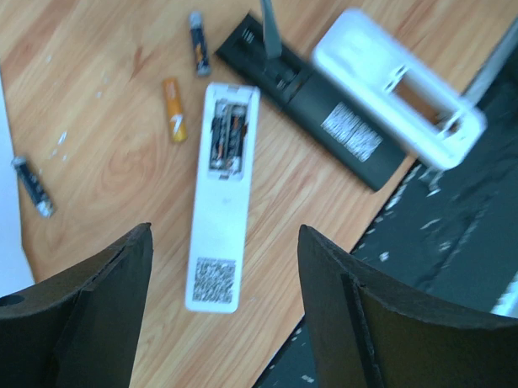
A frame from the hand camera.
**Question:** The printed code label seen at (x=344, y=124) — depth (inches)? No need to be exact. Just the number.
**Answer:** 10

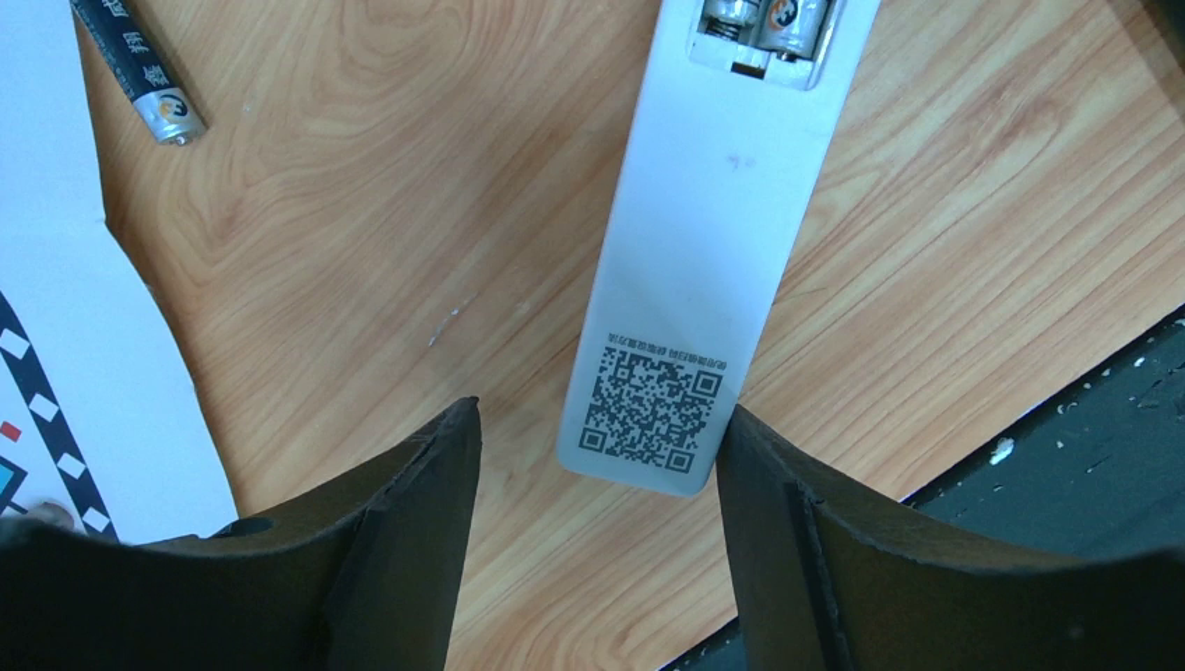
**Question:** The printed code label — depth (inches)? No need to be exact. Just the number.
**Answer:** 5

